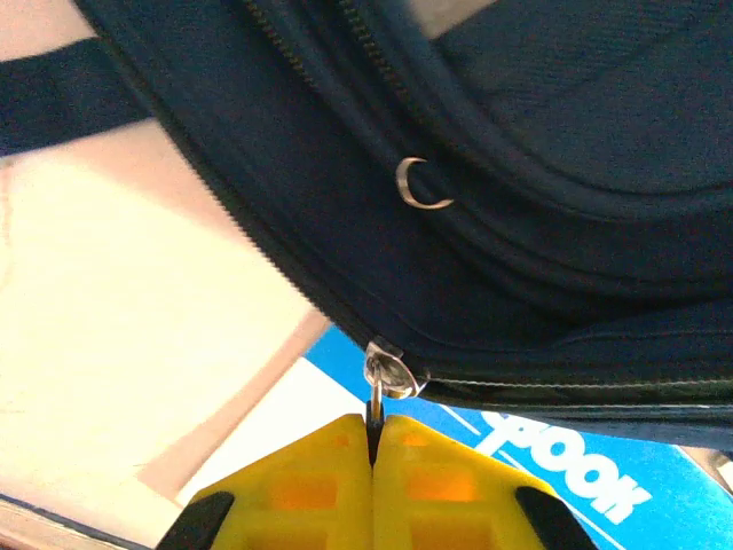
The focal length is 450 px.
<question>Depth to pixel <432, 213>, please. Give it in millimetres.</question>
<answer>Roughly 122 millimetres.</answer>
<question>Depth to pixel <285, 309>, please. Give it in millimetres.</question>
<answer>Roughly 150 millimetres.</answer>
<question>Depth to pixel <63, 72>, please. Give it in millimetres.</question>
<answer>Roughly 129 millimetres.</answer>
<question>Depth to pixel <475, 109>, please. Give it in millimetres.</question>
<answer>Roughly 114 millimetres.</answer>
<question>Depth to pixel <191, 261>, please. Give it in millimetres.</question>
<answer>Roughly 146 millimetres.</answer>
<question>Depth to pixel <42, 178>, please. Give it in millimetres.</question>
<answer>Roughly 138 millimetres.</answer>
